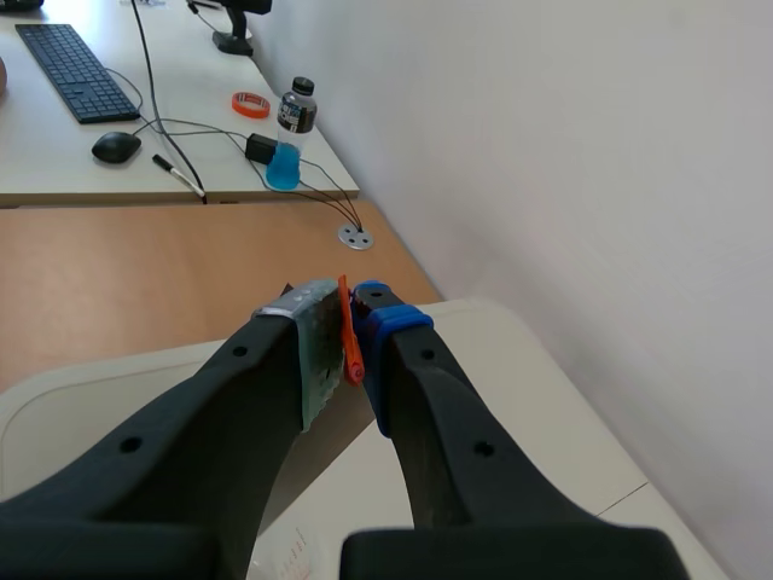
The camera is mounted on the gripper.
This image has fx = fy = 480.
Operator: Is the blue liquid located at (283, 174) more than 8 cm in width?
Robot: Nope.
